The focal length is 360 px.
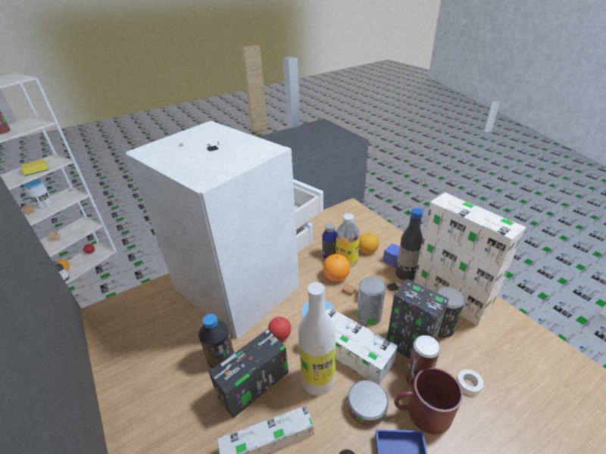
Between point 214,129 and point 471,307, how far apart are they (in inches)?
31.37

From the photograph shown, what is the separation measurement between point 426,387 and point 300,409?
0.914 feet

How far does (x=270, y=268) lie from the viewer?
3.014 feet

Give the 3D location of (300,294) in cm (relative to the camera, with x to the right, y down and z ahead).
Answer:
(-0.8, 19.6, 104.0)

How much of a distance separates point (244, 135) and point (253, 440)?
26.12 inches

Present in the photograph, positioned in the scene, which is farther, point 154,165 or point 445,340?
point 445,340

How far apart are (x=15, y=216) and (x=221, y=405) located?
1.970ft

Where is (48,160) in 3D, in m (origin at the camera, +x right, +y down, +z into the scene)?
(-1.382, -0.365, 1.961)

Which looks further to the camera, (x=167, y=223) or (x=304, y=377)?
(x=167, y=223)

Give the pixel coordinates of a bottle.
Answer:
(215, 340)

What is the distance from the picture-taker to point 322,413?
76.7cm

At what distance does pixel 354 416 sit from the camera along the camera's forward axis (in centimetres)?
74.0

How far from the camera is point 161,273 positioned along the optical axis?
84.89 inches

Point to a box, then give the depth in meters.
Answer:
(362, 348), 0.813 meters

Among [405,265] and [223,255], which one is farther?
[405,265]

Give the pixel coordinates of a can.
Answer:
(422, 357)

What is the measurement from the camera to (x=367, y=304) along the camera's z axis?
89.4 centimetres

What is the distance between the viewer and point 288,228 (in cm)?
91.5

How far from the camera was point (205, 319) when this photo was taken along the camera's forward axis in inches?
31.50

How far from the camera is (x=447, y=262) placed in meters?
0.919
